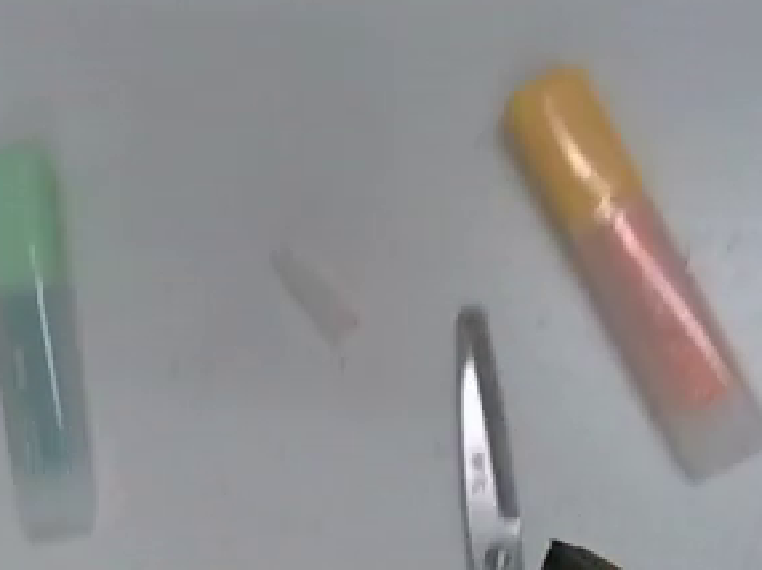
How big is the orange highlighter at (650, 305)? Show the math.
Real size ~ 11.8 cm
Edge pixels: (533, 81), (734, 463)
Apparent size = sqrt((734 - 533)**2 + (463 - 81)**2) = 432 px
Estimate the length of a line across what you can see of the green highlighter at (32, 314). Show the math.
Real size ~ 12.1 cm
Edge pixels: (9, 144), (63, 537)
Apparent size = sqrt((63 - 9)**2 + (537 - 144)**2) = 397 px
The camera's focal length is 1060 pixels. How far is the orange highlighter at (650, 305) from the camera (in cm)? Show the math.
Distance = focal length * real size / apparent size = 1060 * 11.8 / 432 = 29.0 cm
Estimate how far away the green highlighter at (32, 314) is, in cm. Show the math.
Distance = focal length * real size / apparent size = 1060 * 12.1 / 397 = 32.3 cm
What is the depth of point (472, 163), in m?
0.31
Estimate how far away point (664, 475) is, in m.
0.29
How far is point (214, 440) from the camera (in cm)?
31.7
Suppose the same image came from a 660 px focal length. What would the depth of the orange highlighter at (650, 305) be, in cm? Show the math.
Distance = focal length * real size / apparent size = 660 * 11.8 / 432 = 18.0 cm
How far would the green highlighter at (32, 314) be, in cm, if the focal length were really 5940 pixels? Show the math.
Distance = focal length * real size / apparent size = 5940 * 12.1 / 397 = 181.0 cm
